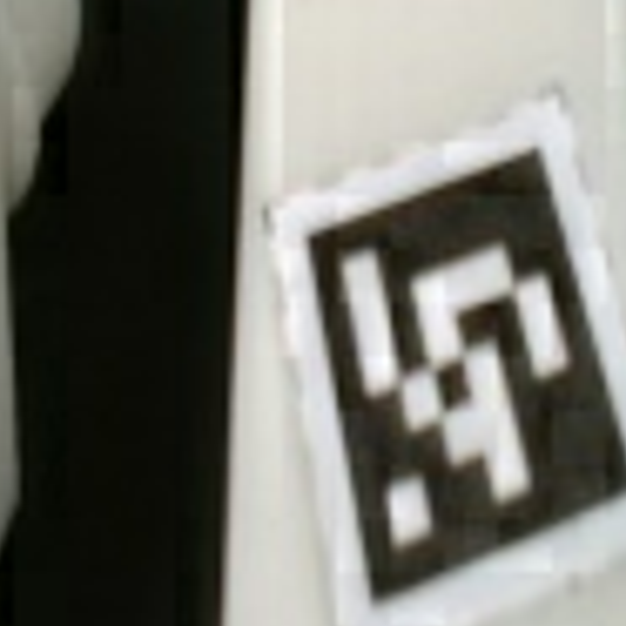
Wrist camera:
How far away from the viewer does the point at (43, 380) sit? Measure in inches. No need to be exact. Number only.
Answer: 5
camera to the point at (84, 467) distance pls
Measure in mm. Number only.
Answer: 115
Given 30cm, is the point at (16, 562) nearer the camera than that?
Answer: yep
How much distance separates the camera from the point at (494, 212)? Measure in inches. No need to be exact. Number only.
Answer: 3
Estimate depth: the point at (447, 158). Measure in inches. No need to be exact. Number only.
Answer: 3
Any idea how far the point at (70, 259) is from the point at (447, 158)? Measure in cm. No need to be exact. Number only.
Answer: 6
